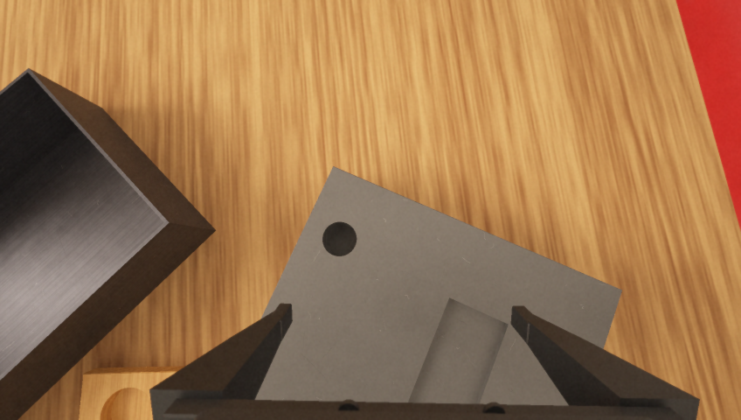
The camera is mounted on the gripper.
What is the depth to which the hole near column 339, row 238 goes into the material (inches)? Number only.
1
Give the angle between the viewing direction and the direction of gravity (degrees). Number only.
9
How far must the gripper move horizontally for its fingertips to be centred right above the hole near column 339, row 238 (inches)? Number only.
2
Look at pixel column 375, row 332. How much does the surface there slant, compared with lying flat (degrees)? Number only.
0
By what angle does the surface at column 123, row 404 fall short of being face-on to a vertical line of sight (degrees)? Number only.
0
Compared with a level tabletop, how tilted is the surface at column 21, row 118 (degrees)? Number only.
90
